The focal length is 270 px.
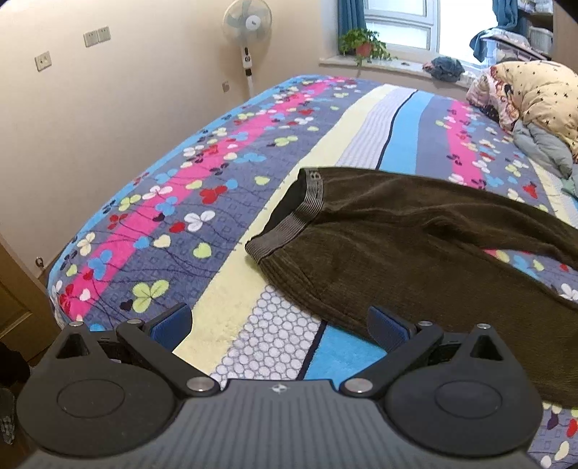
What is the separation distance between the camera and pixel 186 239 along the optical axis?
0.510 m

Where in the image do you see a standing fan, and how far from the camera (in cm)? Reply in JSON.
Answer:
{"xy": [247, 25], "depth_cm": 151.4}

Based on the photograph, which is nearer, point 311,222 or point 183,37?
point 311,222

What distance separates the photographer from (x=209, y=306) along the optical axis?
0.399m

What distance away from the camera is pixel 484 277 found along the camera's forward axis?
377 mm

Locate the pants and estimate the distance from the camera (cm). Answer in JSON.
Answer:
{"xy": [415, 253], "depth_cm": 42.6}

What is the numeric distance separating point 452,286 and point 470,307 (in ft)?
0.157

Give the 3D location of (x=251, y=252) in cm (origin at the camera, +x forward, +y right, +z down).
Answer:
(43.2, -4.9, 1.9)

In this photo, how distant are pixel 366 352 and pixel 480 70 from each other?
2.718 metres

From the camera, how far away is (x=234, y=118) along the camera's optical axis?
993mm

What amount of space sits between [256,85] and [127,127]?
123.5 cm

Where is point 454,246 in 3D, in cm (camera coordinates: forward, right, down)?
(42.5, 32.1, 1.0)

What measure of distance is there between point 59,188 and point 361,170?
60.15 inches

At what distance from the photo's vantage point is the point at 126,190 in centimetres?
67.3

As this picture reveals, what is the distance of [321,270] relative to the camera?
1.338 feet

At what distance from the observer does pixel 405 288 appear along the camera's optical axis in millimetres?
381

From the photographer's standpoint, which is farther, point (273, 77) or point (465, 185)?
point (273, 77)

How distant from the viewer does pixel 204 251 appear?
48.2 centimetres

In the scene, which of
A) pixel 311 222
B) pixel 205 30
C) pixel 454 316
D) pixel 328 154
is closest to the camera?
pixel 454 316
